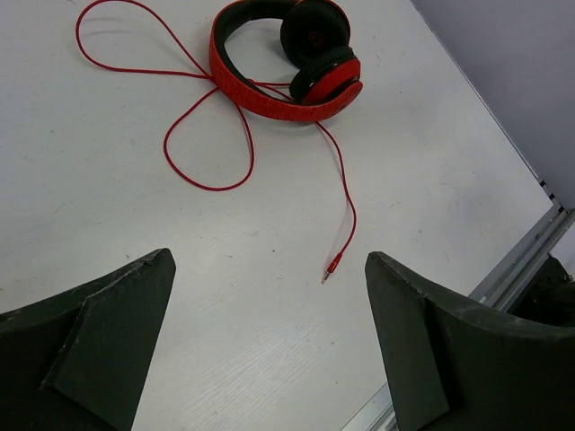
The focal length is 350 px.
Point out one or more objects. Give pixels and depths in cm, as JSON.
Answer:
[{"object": "plug", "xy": [330, 270], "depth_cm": 39.0}]

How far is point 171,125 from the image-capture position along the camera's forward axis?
0.377m

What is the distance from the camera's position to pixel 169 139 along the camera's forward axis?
370mm

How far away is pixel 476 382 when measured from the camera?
0.211ft

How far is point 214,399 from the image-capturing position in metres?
0.304

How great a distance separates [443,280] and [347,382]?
196mm

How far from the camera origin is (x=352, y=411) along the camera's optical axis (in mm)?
350

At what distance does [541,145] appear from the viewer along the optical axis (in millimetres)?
667

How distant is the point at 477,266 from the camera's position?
495 millimetres

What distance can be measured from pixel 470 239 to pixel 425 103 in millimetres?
234

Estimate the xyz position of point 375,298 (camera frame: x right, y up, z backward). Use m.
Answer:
(0.036, -0.030, -0.134)

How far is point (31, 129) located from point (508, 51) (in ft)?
2.503

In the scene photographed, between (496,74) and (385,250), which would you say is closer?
(385,250)

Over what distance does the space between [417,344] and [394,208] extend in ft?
1.298

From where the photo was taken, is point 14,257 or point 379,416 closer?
point 14,257

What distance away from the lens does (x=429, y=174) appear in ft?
1.706

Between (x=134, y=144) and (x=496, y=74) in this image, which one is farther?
(x=496, y=74)

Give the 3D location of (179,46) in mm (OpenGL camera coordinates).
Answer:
(-120, 205, -416)
